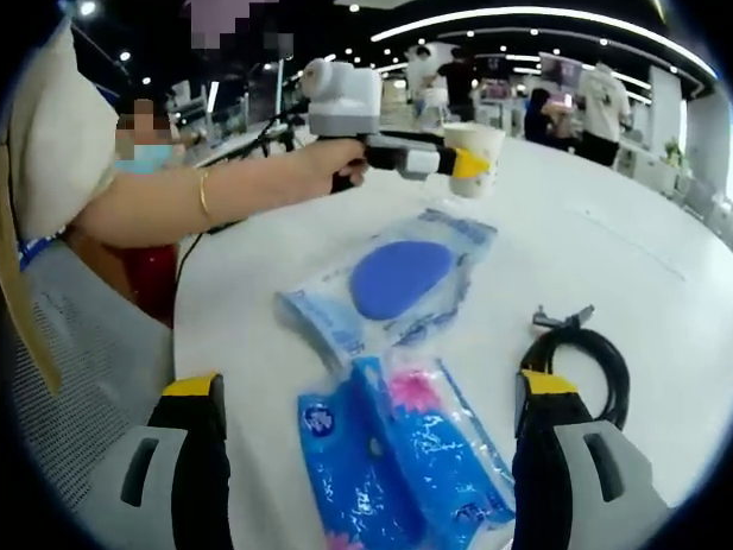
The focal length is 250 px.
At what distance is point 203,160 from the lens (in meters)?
0.443

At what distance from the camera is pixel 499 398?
137 mm

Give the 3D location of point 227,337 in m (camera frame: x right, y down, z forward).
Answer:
(-0.134, 0.062, 0.212)

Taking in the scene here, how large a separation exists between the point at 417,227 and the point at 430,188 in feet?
0.556

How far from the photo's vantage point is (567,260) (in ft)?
0.729

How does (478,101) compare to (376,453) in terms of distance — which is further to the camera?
(478,101)

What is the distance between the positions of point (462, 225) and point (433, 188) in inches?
6.90

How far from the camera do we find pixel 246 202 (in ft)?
0.655

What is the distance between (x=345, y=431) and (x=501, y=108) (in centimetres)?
374.9

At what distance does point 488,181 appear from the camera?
0.792 feet

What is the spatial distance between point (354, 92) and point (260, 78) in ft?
2.016

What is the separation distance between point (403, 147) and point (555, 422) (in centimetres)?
21.8

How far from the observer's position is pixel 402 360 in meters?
0.170

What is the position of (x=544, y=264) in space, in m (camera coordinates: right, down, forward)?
(0.195, -0.010, 0.226)

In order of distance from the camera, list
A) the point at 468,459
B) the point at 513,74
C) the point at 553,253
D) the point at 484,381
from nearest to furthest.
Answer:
1. the point at 468,459
2. the point at 484,381
3. the point at 553,253
4. the point at 513,74

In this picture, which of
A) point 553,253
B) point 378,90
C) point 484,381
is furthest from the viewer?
point 553,253

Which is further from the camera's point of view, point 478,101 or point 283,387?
point 478,101

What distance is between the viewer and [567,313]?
173 mm

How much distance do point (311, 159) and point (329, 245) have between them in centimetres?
12.7

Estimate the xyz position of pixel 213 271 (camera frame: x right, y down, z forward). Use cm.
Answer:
(-21.6, -0.4, 30.9)

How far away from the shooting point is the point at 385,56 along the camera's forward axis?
3.200 m

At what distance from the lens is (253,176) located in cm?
19.1

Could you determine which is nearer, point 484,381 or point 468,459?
point 468,459
